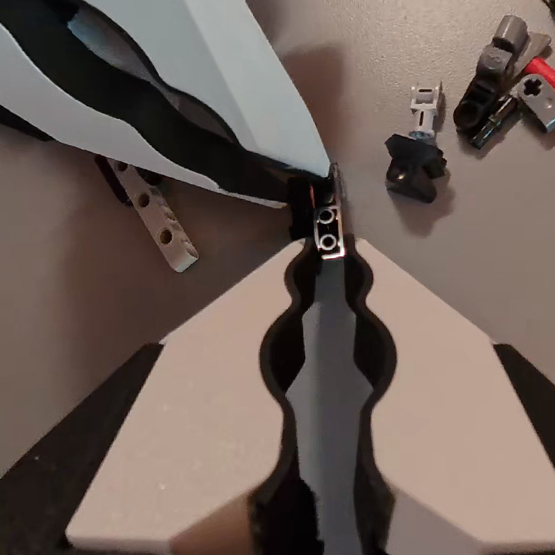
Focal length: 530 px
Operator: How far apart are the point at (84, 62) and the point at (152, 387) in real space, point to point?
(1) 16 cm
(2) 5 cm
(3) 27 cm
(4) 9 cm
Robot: (4)
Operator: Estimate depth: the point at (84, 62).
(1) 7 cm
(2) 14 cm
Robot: (2)
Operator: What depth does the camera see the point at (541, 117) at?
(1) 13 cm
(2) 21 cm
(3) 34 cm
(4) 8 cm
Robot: (1)
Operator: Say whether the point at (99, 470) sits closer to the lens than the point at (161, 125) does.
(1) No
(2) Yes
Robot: (2)
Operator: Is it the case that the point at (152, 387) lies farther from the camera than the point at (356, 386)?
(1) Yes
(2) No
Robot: (2)
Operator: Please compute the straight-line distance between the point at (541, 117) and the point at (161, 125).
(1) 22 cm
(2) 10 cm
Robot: (2)
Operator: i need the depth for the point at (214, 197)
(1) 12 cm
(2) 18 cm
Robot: (2)
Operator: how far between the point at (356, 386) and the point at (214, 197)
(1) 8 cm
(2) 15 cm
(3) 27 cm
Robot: (1)
